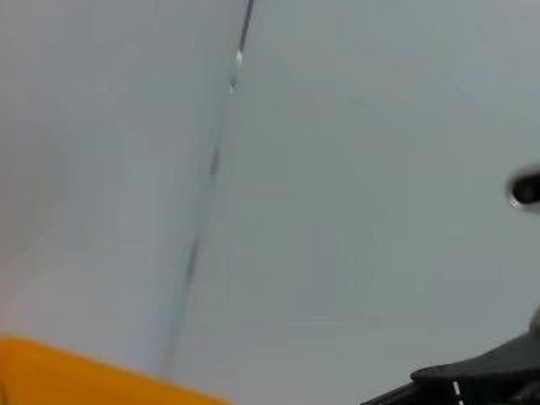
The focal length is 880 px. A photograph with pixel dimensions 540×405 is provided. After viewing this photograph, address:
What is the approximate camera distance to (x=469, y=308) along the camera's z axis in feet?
2.80

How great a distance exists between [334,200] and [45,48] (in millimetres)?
372

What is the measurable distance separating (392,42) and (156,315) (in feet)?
1.18

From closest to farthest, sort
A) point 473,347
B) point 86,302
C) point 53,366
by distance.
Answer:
point 53,366, point 86,302, point 473,347

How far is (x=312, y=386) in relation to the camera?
89.8cm

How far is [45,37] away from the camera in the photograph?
61.1 cm

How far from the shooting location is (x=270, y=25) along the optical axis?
918 mm

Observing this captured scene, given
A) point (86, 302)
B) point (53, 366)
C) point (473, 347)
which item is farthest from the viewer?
point (473, 347)

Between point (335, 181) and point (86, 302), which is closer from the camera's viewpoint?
point (86, 302)

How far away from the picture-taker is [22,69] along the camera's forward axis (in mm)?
596

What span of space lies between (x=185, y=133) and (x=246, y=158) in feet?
0.31

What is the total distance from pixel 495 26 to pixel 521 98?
0.07 meters

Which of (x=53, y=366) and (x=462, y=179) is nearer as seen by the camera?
(x=53, y=366)

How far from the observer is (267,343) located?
2.999 feet

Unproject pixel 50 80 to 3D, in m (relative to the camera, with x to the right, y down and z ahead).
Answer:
(-0.157, -0.087, 0.628)

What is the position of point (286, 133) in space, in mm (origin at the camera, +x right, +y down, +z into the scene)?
(16, -71, 911)

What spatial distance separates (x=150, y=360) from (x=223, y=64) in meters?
0.31

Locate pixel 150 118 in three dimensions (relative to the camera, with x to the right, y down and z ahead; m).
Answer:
(-0.105, -0.074, 0.778)

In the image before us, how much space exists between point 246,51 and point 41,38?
0.35 metres

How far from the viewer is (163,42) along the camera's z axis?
0.77 metres

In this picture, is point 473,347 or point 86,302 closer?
point 86,302

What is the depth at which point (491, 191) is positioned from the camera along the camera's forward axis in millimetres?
850

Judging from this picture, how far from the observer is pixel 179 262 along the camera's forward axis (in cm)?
91.1
